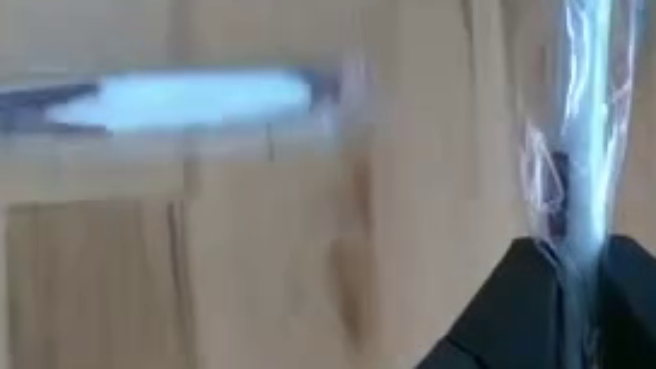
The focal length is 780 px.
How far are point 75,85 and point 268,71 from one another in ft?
0.147

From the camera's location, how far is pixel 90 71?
0.669ft

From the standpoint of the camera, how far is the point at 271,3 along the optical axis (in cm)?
21.3

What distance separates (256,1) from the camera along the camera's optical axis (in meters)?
0.213

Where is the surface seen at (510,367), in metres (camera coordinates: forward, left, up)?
(0.068, -0.016, -0.016)

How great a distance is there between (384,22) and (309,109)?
0.033 metres

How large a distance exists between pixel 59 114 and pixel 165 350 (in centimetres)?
6.0

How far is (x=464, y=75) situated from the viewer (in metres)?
0.222

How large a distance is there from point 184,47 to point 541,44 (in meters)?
0.101

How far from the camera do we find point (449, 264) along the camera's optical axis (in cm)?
21.6

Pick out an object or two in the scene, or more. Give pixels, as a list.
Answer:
- toothbrush [563,211]

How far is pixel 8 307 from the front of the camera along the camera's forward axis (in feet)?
0.645

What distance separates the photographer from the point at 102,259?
201 millimetres

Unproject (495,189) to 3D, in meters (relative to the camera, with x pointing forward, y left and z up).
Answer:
(0.221, -0.048, -0.002)

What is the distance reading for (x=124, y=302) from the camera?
20.1 centimetres

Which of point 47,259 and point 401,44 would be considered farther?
point 401,44

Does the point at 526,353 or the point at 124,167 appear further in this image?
the point at 124,167

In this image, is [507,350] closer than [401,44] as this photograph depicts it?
Yes
